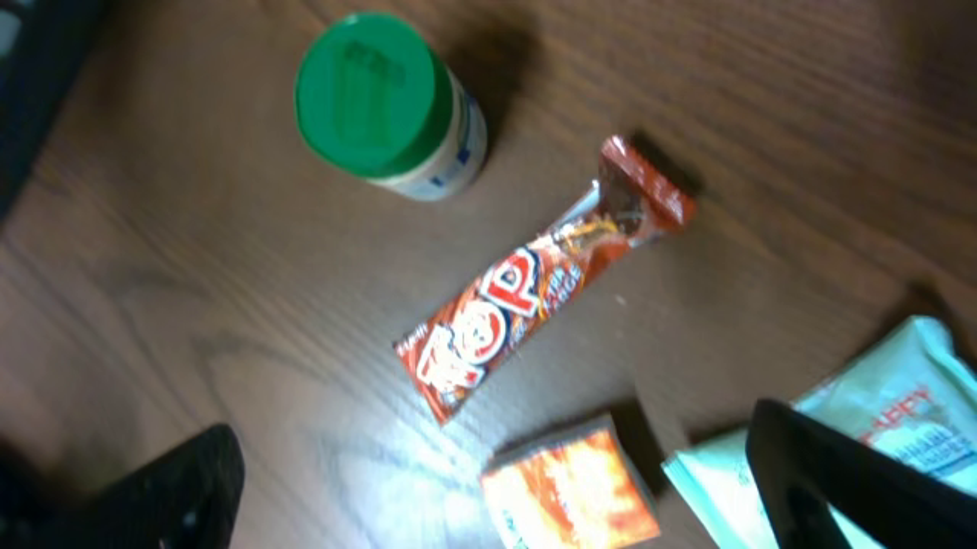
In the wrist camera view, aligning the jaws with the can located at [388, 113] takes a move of 39 mm to the left and 47 mm up.
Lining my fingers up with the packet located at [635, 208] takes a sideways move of 67 mm to the right.
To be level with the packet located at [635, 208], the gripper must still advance 144 mm.
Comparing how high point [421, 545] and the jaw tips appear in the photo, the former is lower.
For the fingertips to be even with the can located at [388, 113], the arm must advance 134 mm.
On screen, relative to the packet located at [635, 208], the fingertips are lower.
